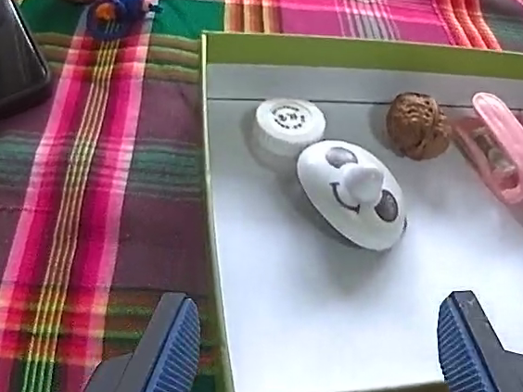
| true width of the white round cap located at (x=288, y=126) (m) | 0.026 |
